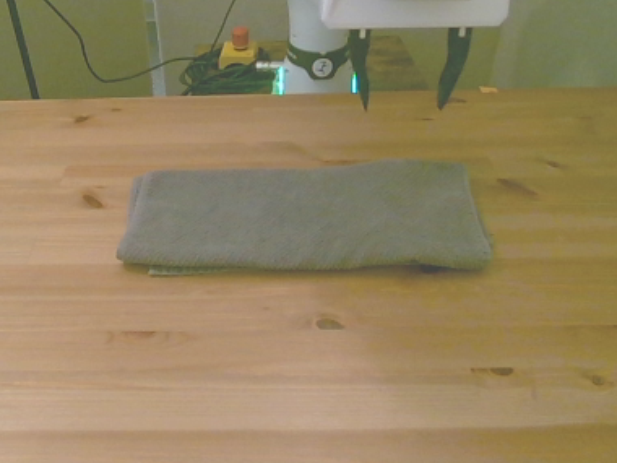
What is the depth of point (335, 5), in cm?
67.8
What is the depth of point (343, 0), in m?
0.677
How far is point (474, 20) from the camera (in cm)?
68.2
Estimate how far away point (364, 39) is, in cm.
70.2
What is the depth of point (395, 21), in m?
0.685
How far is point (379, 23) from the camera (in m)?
0.687
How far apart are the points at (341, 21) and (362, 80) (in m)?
0.076
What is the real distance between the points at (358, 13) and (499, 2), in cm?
14.8
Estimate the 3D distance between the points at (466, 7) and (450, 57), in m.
0.059
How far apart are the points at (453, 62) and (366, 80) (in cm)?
9.8
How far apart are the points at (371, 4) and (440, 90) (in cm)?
13.7
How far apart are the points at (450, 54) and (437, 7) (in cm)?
6.0
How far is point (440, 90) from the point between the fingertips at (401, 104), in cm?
4.6
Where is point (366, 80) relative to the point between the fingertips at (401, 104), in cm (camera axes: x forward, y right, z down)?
-2.4, -4.7, -2.6
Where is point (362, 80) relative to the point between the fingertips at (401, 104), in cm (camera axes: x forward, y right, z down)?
-2.4, -5.1, -2.6
